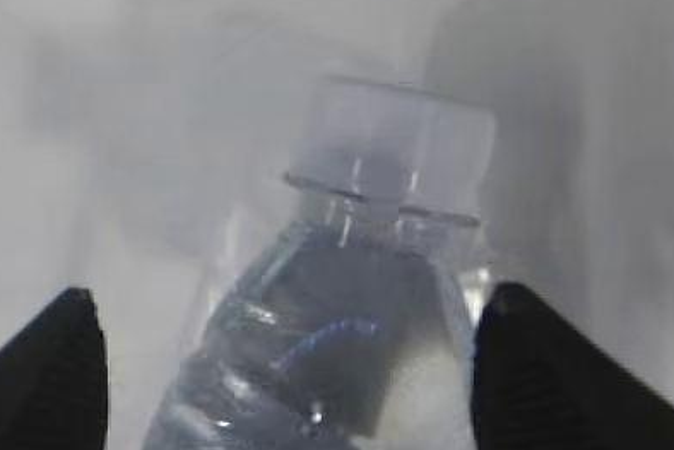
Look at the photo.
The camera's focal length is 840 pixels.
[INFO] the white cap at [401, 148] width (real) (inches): 0.9
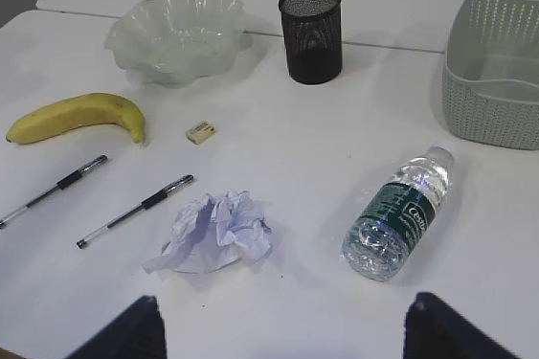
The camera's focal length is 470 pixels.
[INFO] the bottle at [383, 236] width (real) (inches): 2.2
